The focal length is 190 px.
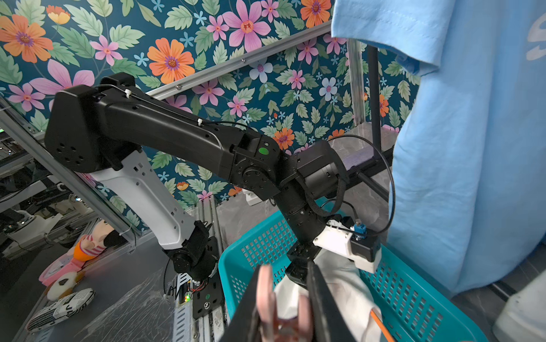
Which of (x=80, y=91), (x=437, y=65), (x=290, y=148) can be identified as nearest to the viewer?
(x=437, y=65)

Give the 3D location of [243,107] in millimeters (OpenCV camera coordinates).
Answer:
(-140, -200, 693)

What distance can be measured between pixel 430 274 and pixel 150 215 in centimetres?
50.4

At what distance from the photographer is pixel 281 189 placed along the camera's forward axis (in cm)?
27.3

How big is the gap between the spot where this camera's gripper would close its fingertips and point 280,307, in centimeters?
29.5

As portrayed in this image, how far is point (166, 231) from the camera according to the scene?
38.7cm

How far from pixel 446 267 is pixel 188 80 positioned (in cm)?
70.9

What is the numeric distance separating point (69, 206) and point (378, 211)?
4.552 feet

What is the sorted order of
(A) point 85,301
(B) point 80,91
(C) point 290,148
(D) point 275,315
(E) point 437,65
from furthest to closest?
(C) point 290,148 > (A) point 85,301 > (B) point 80,91 > (E) point 437,65 > (D) point 275,315

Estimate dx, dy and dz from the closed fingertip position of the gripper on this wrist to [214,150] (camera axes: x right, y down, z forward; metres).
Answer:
(-0.087, -0.070, 0.151)

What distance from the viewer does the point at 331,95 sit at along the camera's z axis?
818 mm

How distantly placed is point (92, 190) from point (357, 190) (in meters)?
0.820

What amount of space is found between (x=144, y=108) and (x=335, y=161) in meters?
0.257

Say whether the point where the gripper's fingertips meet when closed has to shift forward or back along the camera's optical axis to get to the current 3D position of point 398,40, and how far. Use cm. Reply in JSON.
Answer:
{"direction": "forward", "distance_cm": 6.8}

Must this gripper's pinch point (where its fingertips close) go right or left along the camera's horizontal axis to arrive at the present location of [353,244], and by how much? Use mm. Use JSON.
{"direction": "right", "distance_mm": 98}

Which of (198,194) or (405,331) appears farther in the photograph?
(198,194)

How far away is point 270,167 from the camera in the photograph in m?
0.258

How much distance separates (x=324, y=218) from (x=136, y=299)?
1.855 feet

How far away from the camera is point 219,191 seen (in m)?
0.788

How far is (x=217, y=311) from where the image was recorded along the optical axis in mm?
426

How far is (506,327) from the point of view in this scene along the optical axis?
27.1 cm

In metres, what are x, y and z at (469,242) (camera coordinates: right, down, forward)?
(0.257, 0.097, 0.263)

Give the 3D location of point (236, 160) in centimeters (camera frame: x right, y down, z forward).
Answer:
(-5.9, -0.8, 24.8)

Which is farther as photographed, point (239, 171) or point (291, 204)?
point (291, 204)

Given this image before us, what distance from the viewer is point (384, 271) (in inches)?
12.95

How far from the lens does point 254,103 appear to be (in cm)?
70.3

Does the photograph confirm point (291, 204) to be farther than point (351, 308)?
No
